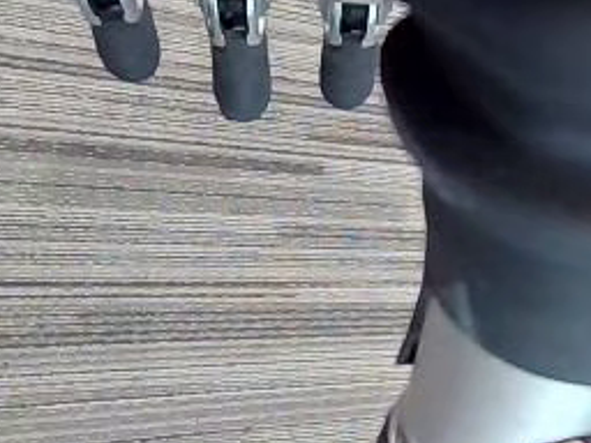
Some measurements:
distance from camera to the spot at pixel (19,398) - 54.4 centimeters
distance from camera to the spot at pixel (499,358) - 8.5 centimeters
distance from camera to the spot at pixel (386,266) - 69.5 centimeters
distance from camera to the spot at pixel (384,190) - 70.2 centimeters
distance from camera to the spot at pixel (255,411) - 62.3 centimeters
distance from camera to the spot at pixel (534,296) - 7.3 centimeters
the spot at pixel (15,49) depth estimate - 56.4 centimeters
